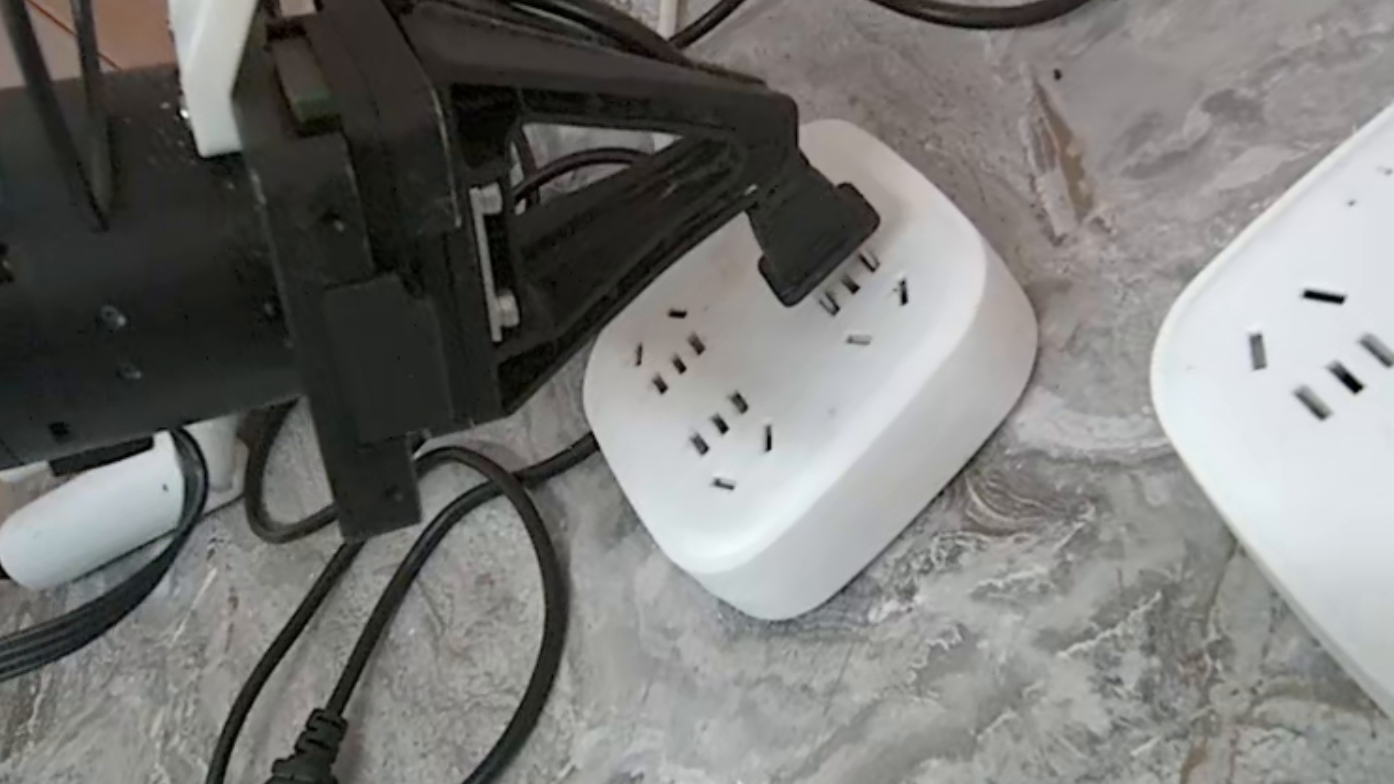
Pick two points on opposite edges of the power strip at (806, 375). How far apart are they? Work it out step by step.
Physical size ≈ 9.5 cm
Edges: (649, 535), (965, 214)
Size in pixels = √((965 - 649)² + (535 - 214)²) = 450 px
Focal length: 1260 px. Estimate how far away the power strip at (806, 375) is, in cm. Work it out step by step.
Depth = focal length · physical size / size in pixels = 1260 · 9.5 / 450 = 26.6 cm
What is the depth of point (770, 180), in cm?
25.4
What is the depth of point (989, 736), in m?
0.251
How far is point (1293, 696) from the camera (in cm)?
22.0
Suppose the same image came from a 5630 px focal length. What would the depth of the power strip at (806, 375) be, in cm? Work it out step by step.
Depth = focal length · physical size / size in pixels = 5630 · 9.5 / 450 = 118.9 cm
